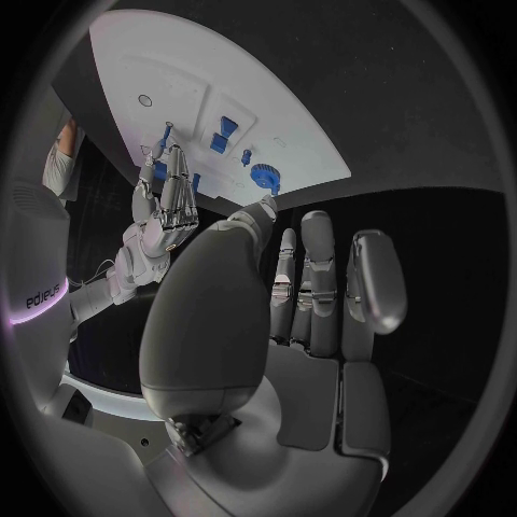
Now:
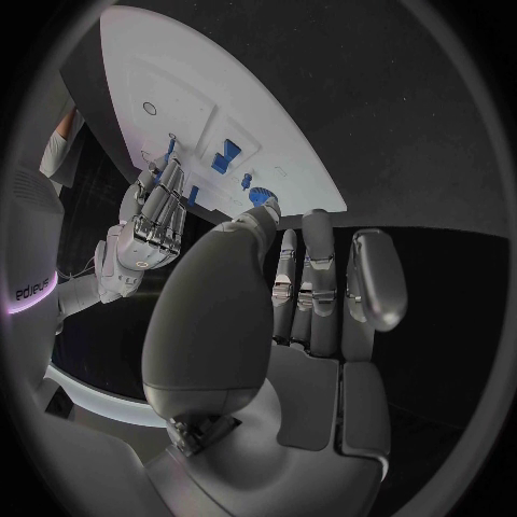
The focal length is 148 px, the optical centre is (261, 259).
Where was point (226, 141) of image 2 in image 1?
[222, 118]
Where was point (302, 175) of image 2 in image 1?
[301, 143]
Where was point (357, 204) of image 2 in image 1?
[360, 169]
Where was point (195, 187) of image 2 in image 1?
[196, 175]
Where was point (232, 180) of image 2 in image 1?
[232, 161]
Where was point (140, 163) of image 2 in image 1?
[140, 159]
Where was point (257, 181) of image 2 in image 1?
[257, 156]
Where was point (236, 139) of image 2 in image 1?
[232, 115]
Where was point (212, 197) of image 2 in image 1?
[214, 183]
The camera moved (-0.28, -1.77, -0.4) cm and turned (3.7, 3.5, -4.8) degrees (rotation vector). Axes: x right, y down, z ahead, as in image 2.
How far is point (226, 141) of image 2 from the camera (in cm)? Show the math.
In image 1: (222, 118)
Lens distortion: too large to triangulate
Depth ≈ 16.4 cm
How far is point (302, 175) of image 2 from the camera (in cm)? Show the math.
In image 1: (301, 143)
Lens distortion: too large to triangulate
Depth ≈ 19.8 cm
